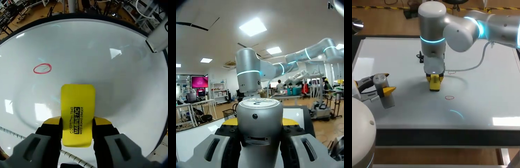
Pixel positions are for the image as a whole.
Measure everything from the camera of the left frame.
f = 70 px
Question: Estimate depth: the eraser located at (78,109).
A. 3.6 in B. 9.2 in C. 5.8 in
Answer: A

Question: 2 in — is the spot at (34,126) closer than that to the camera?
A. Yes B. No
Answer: B

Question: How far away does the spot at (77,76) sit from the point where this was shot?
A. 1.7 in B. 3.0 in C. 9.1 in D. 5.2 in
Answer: D

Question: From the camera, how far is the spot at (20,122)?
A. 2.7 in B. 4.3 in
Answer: B

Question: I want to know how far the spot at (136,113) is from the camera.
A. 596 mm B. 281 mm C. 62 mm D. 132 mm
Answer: D

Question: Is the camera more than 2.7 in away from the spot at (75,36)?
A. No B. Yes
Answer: B

